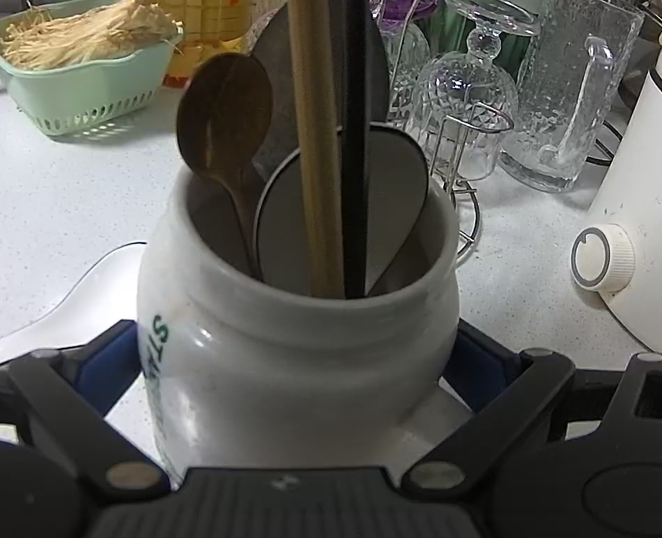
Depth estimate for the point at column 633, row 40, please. Approx. 0.294 metres
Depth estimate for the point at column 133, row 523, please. Approx. 0.049 metres
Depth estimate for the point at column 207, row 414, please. Approx. 0.091 metres
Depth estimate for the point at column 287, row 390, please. Approx. 0.087 metres
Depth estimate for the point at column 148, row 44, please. Approx. 0.304 metres
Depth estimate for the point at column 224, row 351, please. Approx. 0.086 metres
